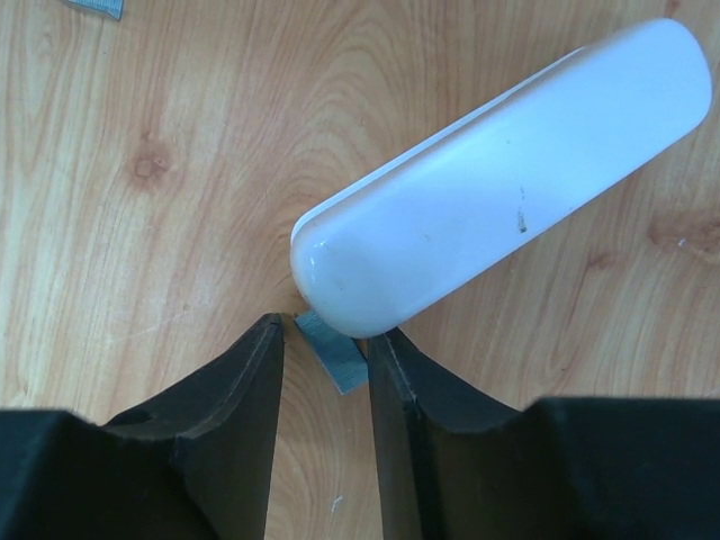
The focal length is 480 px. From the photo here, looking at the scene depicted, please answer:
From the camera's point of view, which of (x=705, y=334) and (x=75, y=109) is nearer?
(x=75, y=109)

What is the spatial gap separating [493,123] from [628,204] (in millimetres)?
77

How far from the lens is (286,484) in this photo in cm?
16.2

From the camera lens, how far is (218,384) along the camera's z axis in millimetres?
88

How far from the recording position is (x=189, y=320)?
5.82 inches

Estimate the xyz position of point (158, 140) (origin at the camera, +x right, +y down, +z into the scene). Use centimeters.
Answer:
(-5.9, -3.8, 13.6)

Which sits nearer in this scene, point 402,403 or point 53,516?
point 53,516

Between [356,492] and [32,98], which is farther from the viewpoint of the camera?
[356,492]

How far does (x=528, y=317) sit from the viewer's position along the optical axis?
0.16 meters

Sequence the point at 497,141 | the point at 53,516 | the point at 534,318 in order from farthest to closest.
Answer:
the point at 534,318 > the point at 497,141 > the point at 53,516

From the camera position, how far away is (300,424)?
158 mm

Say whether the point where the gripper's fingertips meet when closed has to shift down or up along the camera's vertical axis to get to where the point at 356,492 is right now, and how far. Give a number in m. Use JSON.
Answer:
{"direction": "down", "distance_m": 0.059}

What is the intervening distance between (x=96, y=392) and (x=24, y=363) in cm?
2.4

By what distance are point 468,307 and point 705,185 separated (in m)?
0.08

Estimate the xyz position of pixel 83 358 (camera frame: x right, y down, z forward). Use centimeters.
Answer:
(-8.8, 2.8, 14.7)

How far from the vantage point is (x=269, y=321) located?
135mm

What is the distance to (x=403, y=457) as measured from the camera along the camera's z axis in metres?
0.07

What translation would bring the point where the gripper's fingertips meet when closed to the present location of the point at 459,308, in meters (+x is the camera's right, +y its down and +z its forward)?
(0.048, -0.005, 0.007)

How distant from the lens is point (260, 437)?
0.10 metres

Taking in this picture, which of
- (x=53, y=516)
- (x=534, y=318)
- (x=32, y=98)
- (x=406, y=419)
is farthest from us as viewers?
(x=534, y=318)

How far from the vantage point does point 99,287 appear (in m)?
0.14

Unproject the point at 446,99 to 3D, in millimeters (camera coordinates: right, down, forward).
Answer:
(25, -50, 143)

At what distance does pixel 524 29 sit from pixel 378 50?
42 mm

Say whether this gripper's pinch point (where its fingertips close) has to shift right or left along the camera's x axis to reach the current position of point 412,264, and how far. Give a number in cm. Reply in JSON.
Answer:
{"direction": "right", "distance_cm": 2.8}

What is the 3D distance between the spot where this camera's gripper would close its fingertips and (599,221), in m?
0.10

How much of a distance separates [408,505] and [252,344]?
55 millimetres

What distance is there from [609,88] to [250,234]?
0.10 metres
